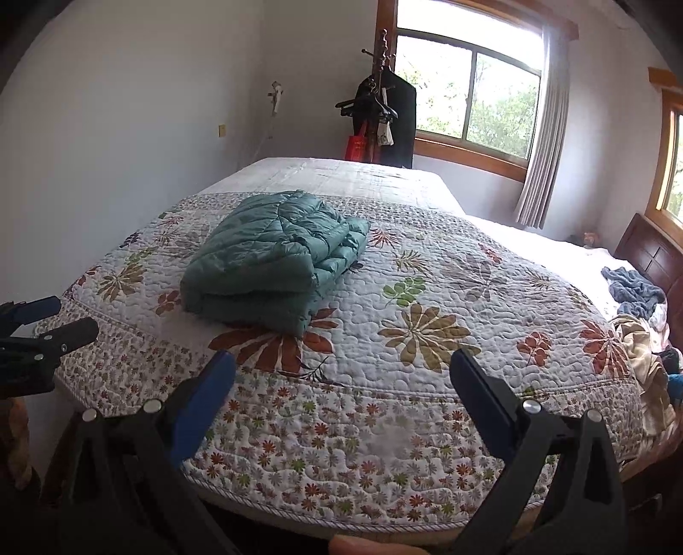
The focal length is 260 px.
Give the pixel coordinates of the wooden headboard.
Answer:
(653, 252)

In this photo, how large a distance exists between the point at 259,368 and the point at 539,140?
258.8cm

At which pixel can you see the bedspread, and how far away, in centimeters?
(427, 384), 27.7 centimeters

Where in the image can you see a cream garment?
(640, 354)

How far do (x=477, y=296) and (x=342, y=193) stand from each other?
23.49 inches

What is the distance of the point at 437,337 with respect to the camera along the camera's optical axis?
34.4 cm

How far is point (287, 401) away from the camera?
0.253 meters

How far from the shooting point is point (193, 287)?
30.9cm

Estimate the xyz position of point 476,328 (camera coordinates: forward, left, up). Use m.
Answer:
(0.361, -0.203, -0.075)

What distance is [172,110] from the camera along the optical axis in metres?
0.982

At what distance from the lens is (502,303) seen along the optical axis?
413 millimetres

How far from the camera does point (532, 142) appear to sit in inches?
69.80

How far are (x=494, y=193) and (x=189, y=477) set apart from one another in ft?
8.617

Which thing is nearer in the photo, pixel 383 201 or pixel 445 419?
pixel 445 419

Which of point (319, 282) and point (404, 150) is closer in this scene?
point (319, 282)

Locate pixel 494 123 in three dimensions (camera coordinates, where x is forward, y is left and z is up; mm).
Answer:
(1803, -1386, 1427)

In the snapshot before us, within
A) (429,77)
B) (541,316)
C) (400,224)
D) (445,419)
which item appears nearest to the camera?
(445,419)

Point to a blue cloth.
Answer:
[632, 290]

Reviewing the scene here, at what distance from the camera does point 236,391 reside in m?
0.255

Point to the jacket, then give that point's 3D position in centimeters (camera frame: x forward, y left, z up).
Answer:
(273, 261), at (28.4, 7.7, 2.0)

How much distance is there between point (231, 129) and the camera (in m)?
1.629

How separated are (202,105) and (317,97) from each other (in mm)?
958
